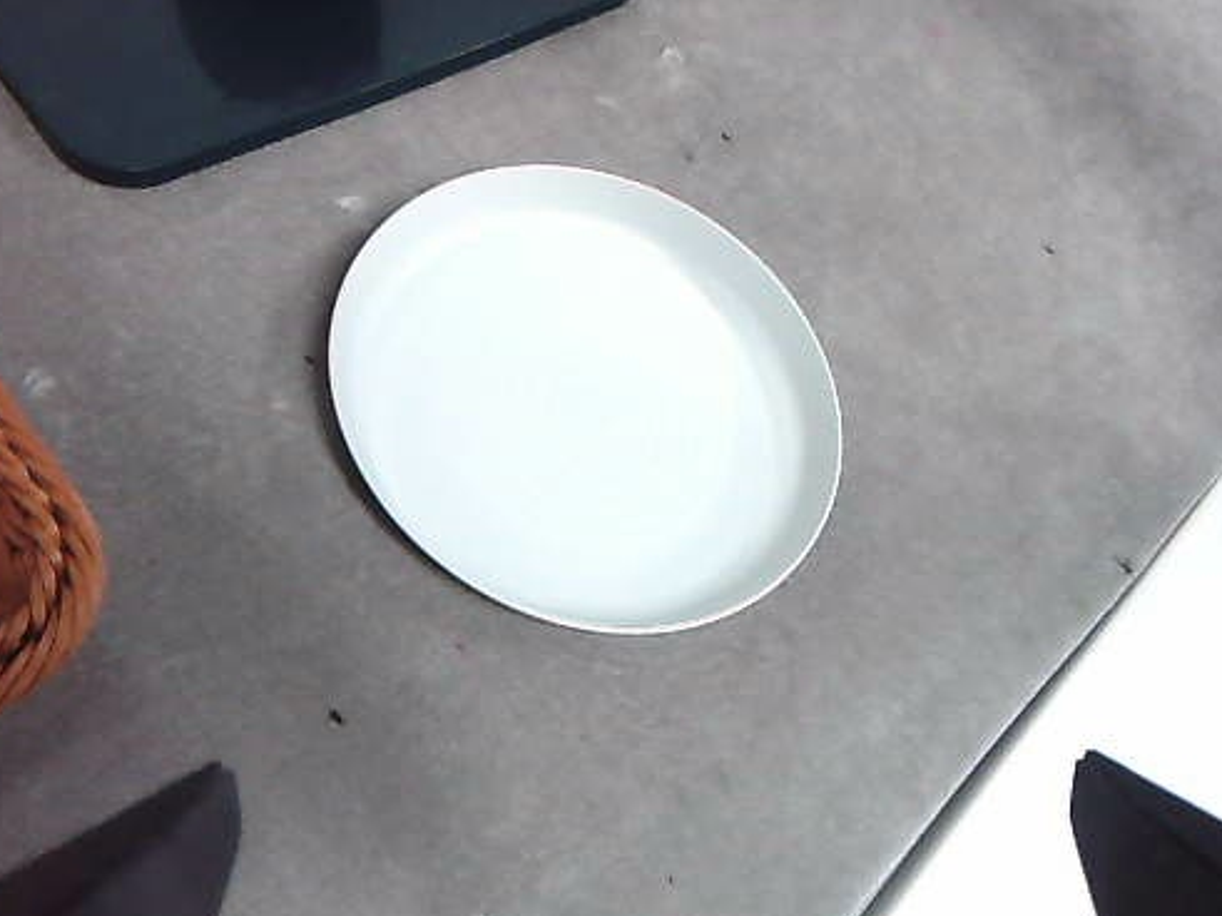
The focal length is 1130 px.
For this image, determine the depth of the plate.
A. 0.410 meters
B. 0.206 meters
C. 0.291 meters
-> A
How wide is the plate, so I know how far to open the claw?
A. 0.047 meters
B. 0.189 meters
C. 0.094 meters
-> B
